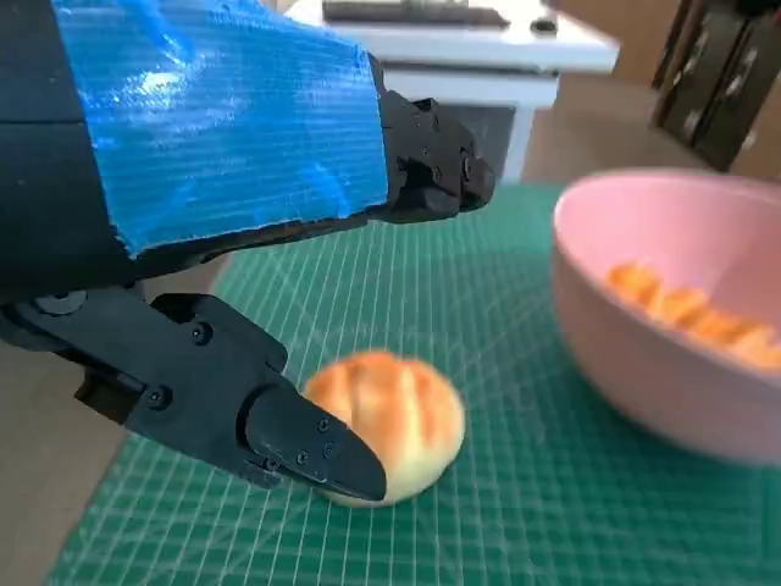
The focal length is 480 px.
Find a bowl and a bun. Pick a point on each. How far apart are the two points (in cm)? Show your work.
Bowl: pixel (659, 330), depth ≈ 18.5 cm
Bun: pixel (393, 421), depth ≈ 20.4 cm
Difference in the image plane ≈ 11.1 cm
Depth difference = 20.4 − 18.5 = 1.9 cm
Straight-line distance = √(difference in the image plane² + depth difference²) = √(11.1² + 1.9²) = 11.3 cm
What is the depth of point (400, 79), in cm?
105.1
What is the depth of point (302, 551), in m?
0.198
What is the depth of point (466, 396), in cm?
27.2
